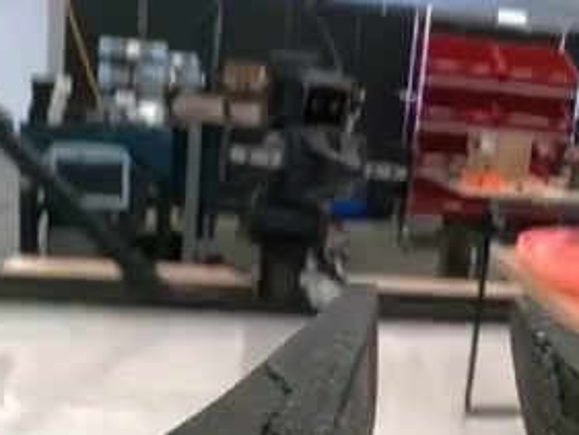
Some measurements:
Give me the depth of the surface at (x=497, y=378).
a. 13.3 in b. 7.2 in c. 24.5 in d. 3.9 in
c
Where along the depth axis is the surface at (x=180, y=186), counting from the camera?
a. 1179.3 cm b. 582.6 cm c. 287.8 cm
c
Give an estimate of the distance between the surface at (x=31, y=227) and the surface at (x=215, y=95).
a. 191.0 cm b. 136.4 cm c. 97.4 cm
c
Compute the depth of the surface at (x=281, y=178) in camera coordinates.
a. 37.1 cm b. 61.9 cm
b
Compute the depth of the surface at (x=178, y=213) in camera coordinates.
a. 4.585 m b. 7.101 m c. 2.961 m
c
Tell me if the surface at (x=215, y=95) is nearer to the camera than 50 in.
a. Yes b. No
b
